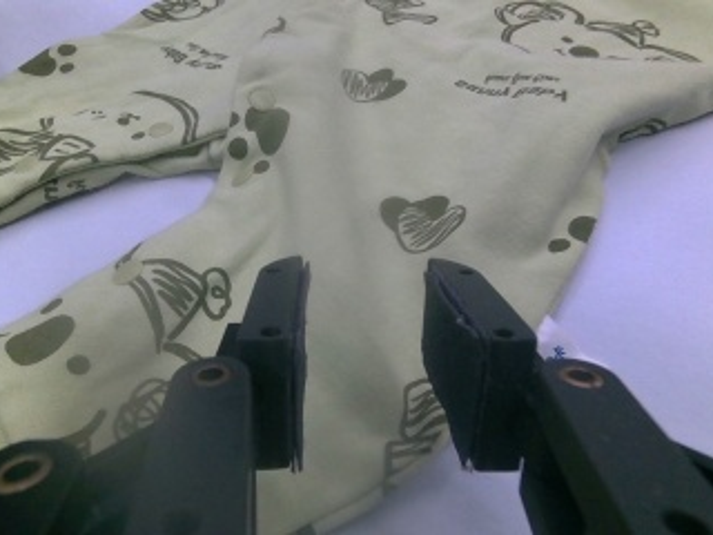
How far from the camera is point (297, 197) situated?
0.551 ft

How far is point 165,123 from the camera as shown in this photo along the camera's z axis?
182 millimetres

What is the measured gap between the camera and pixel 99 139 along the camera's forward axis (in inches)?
6.89

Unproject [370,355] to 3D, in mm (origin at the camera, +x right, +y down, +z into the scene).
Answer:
(4, 24, 133)

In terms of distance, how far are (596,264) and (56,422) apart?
0.161 meters

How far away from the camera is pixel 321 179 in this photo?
175 millimetres

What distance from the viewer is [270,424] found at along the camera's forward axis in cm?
7.3

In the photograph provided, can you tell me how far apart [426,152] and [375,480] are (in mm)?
122

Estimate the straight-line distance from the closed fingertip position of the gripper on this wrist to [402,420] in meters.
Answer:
0.036

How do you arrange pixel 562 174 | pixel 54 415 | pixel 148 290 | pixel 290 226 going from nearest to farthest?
1. pixel 54 415
2. pixel 148 290
3. pixel 290 226
4. pixel 562 174

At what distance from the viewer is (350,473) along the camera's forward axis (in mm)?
115

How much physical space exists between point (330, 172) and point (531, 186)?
7.3cm

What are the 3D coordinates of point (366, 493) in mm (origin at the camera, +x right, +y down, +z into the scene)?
(2, 53, 114)

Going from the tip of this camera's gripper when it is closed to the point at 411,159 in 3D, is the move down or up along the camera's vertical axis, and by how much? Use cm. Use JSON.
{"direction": "up", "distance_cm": 4.7}

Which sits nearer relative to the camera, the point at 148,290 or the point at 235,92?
the point at 148,290

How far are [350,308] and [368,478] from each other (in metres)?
0.047

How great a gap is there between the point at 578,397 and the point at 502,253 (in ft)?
0.330

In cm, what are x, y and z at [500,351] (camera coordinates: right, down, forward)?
(2.0, 1.2, 7.0)

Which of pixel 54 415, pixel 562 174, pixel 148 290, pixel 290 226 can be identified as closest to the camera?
pixel 54 415

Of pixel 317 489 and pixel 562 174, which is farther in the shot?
pixel 562 174

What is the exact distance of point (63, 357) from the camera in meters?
0.114

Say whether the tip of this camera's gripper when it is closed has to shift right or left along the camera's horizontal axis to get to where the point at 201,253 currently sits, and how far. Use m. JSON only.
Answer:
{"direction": "left", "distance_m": 0.048}

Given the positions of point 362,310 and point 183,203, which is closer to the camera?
point 362,310

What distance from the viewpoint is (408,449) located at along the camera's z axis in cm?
12.0

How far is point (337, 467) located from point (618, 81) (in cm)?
18.8

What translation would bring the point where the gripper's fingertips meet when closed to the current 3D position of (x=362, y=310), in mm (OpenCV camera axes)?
(1, 7, 29)

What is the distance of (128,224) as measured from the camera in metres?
0.165
